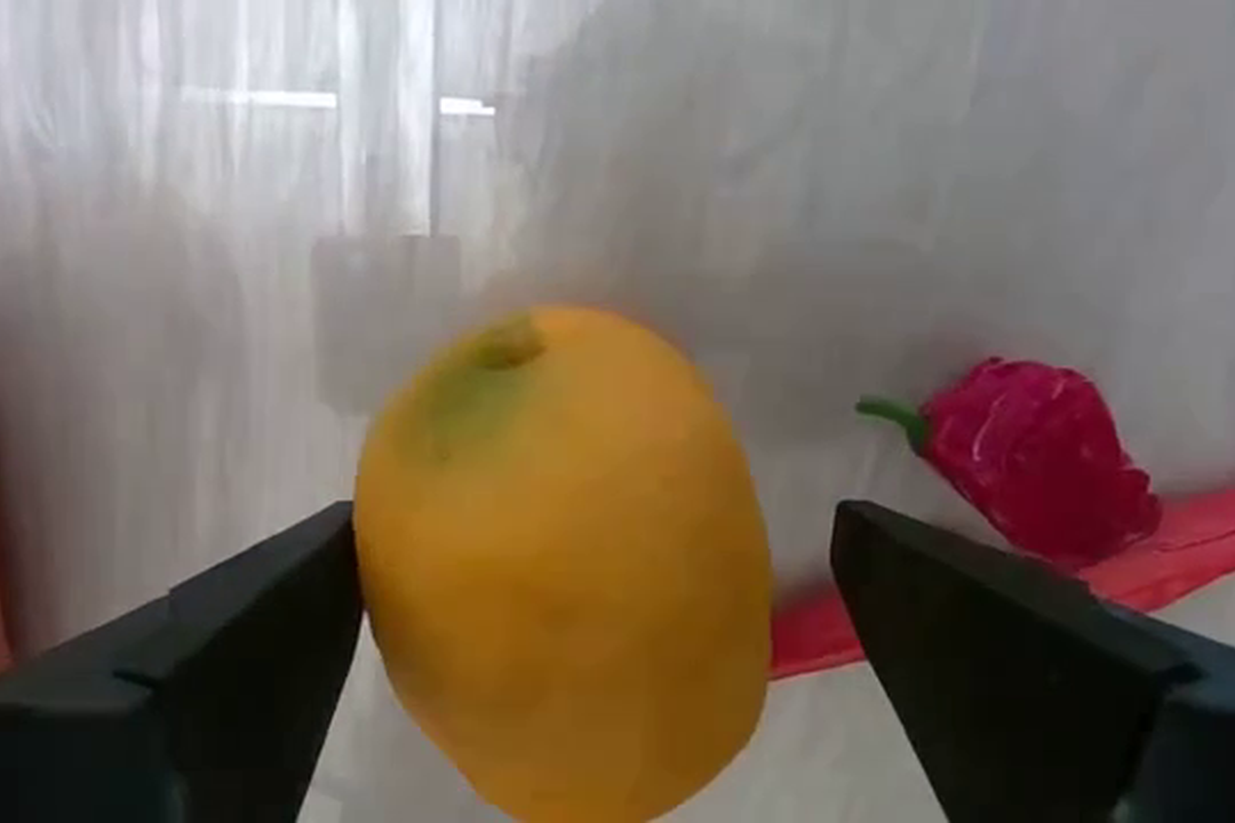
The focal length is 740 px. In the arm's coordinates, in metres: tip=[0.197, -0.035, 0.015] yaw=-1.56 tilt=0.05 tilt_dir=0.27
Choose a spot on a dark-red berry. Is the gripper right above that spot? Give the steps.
Dark-red berry: at (1037, 453)
Where the gripper would land: (605, 548)
Offset right in the image ≈ 0.061 m
Offset up in the image ≈ 0.014 m
Image right, in the arm's axes = (cos(yaw), sin(yaw)) = (cos(-1.56), sin(-1.56)) = (0.011, -1.000)
Image up, in the arm's axes = (-sin(yaw), cos(yaw)) = (1.000, 0.011)
Move = offset right × image right + offset up × image up = 0.061 × (0.011, -1.000) + 0.014 × (1.000, 0.011) = (0.015, -0.061) m
Target = tip + move = (0.197, -0.035) + (0.015, -0.061) = (0.212, -0.096) m
Distance to move = √(0.015² + (-0.061)²) = 0.063 m
Lined up (within 0.02 m)? 0.063 ≥ 0.02, so no
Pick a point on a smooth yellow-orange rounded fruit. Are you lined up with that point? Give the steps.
Smooth yellow-orange rounded fruit: at (566, 561)
Where the gripper would land: (605, 548)
Offset right in the image ≈ -0.007 m
Offset up in the image ≈ 0.011 m
Image right, in the arm's axes = (cos(yaw), sin(yaw)) = (cos(-1.56), sin(-1.56)) = (0.011, -1.000)
Image up, in the arm's axes = (-sin(yaw), cos(yaw)) = (1.000, 0.011)
Move = offset right × image right + offset up × image up = -0.007 × (0.011, -1.000) + 0.011 × (1.000, 0.011) = (0.011, 0.007) m
Target = tip + move = (0.197, -0.035) + (0.011, 0.007) = (0.208, -0.028) m
Distance to move = √(0.011² + 0.007²) = 0.013 m
Lined up (within 0.02 m)? 0.013 < 0.02, so yes
